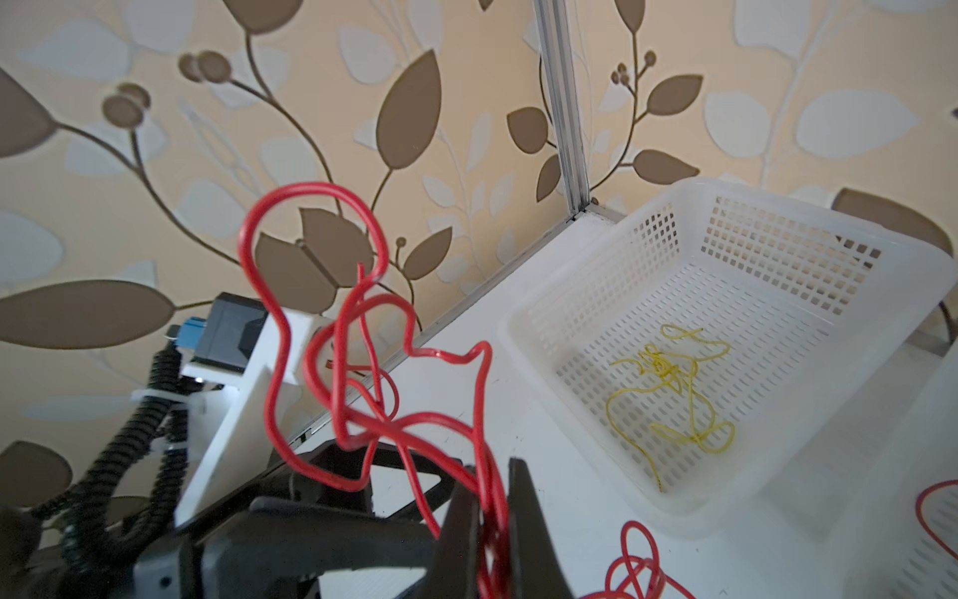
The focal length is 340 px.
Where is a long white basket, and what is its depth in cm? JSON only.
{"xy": [800, 283], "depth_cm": 39.2}
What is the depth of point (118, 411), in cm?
42.8
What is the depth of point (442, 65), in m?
0.464
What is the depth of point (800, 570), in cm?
26.7
